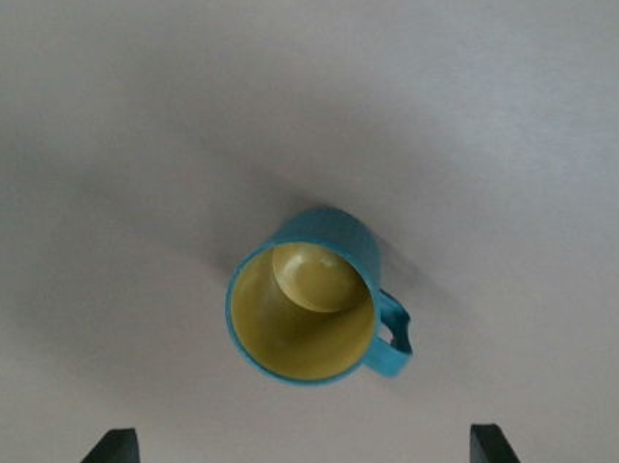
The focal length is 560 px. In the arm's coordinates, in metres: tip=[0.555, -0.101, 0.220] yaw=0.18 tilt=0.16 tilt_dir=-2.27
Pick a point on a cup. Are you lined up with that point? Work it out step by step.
Cup: at (307, 305)
Going straight down, the gripper lands at: (363, 248)
Error right in the picture ≈ -0.038 m
Error up in the picture ≈ -0.041 m
Picture right, in the arm's axes = (cos(yaw), sin(yaw)) = (cos(0.18), sin(0.18)) = (0.984, 0.179)
Picture up, in the arm's axes = (-sin(yaw), cos(yaw)) = (-0.179, 0.984)
Move = error right × picture right + error up × picture up = -0.038 × (0.984, 0.179) + (-0.041) × (-0.179, 0.984) = (-0.030, -0.047) m
Target = tip + move = (0.555, -0.101) + (-0.030, -0.047) = (0.525, -0.148) m
Distance to move = √((-0.030)² + (-0.047)²) = 0.056 m
Lined up (within 0.02 m)? 0.056 ≥ 0.02, so no
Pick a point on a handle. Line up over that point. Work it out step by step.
Handle: at (385, 359)
Going straight down, the gripper lands at: (363, 248)
Error right in the picture ≈ 0.018 m
Error up in the picture ≈ -0.052 m
Picture right, in the arm's axes = (cos(yaw), sin(yaw)) = (cos(0.18), sin(0.18)) = (0.984, 0.179)
Picture up, in the arm's axes = (-sin(yaw), cos(yaw)) = (-0.179, 0.984)
Move = error right × picture right + error up × picture up = 0.018 × (0.984, 0.179) + (-0.052) × (-0.179, 0.984) = (0.027, -0.048) m
Target = tip + move = (0.555, -0.101) + (0.027, -0.048) = (0.582, -0.149) m
Distance to move = √(0.027² + (-0.048)²) = 0.055 m
Lined up before the move (within 0.02 m)? 0.055 ≥ 0.02, so no
